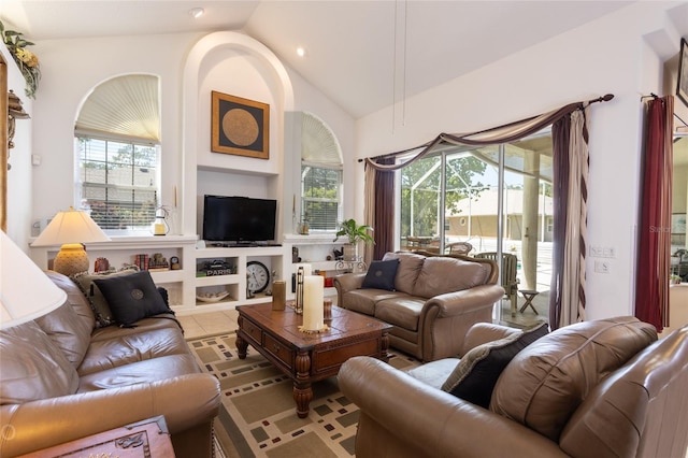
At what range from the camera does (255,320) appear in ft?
8.79

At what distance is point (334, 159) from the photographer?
6.20 meters

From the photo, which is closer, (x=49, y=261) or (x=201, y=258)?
(x=49, y=261)

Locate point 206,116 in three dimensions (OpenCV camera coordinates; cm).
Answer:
(-201, -165, 498)

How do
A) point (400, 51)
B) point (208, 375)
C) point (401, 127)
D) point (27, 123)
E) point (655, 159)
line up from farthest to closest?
point (401, 127) > point (400, 51) > point (27, 123) > point (655, 159) > point (208, 375)

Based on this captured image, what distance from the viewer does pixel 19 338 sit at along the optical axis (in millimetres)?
1357

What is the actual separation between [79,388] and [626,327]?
228cm

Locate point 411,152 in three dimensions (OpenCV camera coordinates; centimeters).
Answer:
(102, -117, 517)

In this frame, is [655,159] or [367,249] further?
[367,249]

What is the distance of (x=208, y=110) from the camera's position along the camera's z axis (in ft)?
16.4

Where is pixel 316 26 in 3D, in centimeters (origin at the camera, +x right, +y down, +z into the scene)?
(-37, -274, 459)

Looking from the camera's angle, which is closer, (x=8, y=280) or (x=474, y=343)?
(x=8, y=280)

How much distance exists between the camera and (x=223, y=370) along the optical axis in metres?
2.79

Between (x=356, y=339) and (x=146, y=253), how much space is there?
3.49 metres

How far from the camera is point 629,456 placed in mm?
821

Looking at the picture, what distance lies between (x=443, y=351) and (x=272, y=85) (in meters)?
4.74

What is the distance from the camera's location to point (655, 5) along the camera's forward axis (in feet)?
9.51

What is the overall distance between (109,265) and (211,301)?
1372 millimetres

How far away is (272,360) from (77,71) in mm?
4237

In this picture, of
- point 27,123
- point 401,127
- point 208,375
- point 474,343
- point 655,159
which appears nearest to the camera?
point 208,375

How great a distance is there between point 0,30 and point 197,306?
11.1ft

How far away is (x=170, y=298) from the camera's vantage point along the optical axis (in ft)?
15.2

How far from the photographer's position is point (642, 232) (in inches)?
121
